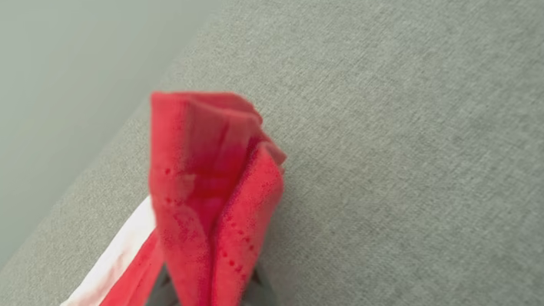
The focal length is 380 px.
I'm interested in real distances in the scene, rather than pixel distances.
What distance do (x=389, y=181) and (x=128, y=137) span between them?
0.17 metres

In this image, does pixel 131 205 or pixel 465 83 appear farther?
pixel 131 205

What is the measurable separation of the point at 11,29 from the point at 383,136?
471mm

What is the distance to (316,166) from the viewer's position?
0.18 metres

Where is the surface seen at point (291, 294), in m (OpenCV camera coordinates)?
(0.008, 0.056, 0.149)

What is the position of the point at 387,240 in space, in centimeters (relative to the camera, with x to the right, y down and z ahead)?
(4.2, 3.3, 14.8)

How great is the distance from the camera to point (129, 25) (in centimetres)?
52.5

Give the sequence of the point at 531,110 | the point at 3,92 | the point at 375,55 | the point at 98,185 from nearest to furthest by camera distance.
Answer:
the point at 531,110
the point at 375,55
the point at 98,185
the point at 3,92

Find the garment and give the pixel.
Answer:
[204, 153]

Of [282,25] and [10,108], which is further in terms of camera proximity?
[10,108]

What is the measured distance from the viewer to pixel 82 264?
207 mm

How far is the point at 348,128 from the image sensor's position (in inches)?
7.18

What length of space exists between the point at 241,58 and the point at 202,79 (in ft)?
0.10

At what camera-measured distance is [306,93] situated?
20.4 cm

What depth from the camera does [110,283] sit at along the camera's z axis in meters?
0.18

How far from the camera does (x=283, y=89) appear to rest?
0.21 m

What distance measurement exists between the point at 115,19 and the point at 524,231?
1.701ft

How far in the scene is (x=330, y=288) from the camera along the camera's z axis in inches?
5.70
